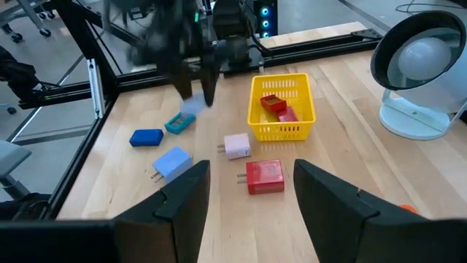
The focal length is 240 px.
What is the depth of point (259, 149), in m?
0.432
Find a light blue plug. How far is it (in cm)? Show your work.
Position in the image: (172, 162)
Edges: (159, 173), (187, 153)
Size in the image = √((187 - 159)² + (173 - 153)²) = 34 px
True size ≈ 5.8 cm
Depth = focal length · true size / size in the image = 240 · 5.8 / 34 = 40.9 cm
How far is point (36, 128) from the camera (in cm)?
210.5
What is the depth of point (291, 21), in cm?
303.5
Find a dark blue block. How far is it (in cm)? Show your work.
Position in the image: (147, 137)
Edges: (130, 138), (162, 136)
Size in the image = √((162 - 130)² + (138 - 136)²) = 32 px
True size ≈ 6.9 cm
Depth = focal length · true size / size in the image = 240 · 6.9 / 32 = 51.8 cm
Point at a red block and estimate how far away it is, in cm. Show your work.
Position in the image: (263, 176)
Edges: (246, 178), (283, 175)
Size in the image = √((283 - 246)² + (178 - 175)²) = 37 px
True size ≈ 5.6 cm
Depth = focal length · true size / size in the image = 240 · 5.6 / 37 = 36.3 cm
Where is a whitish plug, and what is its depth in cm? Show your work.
Position in the image: (236, 146)
Edges: (225, 148), (249, 144)
Size in the image = √((249 - 225)² + (148 - 144)²) = 24 px
True size ≈ 4.3 cm
Depth = focal length · true size / size in the image = 240 · 4.3 / 24 = 43.0 cm
